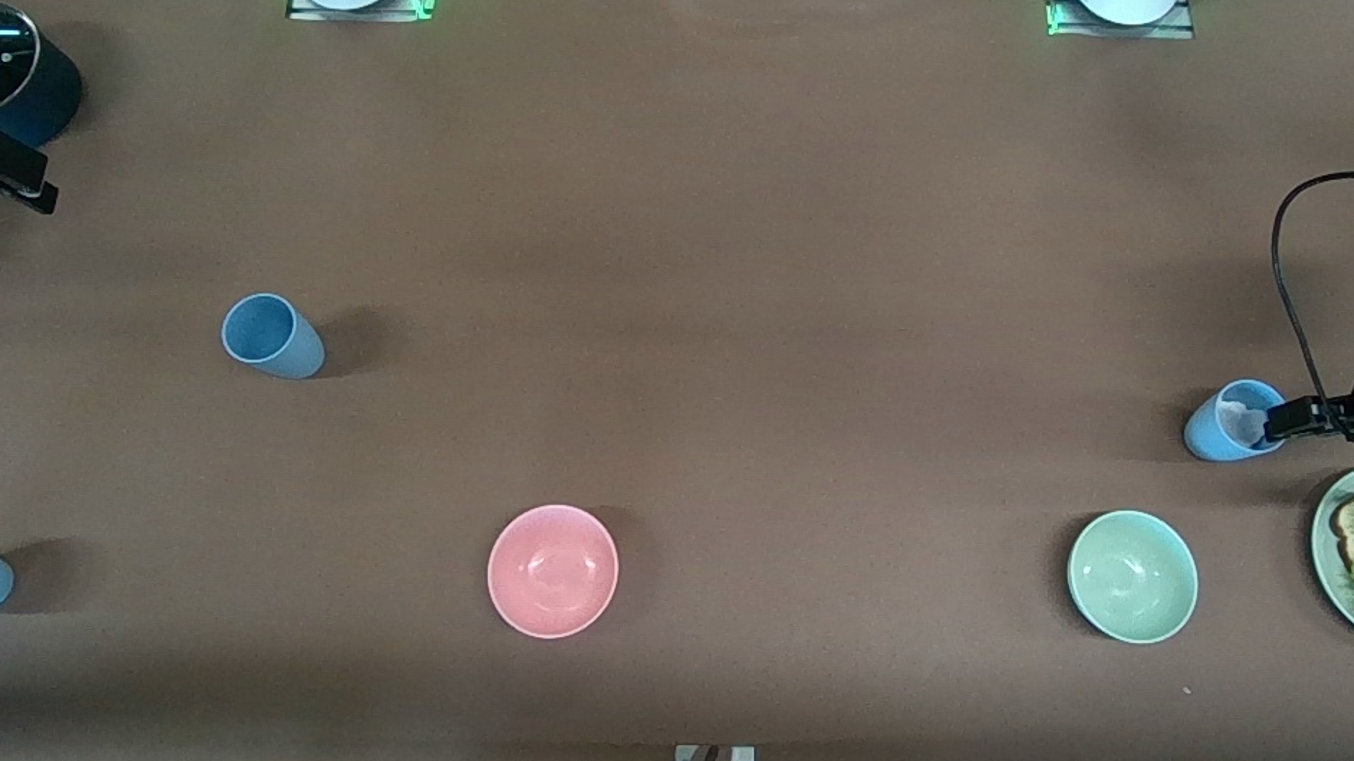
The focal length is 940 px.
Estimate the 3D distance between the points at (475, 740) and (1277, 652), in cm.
84.7
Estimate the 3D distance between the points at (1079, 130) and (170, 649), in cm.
121.3
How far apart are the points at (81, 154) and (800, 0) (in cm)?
94.0
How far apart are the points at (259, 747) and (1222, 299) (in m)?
1.180
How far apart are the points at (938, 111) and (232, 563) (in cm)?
98.9
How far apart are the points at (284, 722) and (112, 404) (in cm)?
42.2
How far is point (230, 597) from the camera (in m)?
1.012
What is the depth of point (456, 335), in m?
1.108
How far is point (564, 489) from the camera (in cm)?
105.2
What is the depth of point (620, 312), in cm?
111.9
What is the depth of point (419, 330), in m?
1.110
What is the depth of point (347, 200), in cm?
116.2
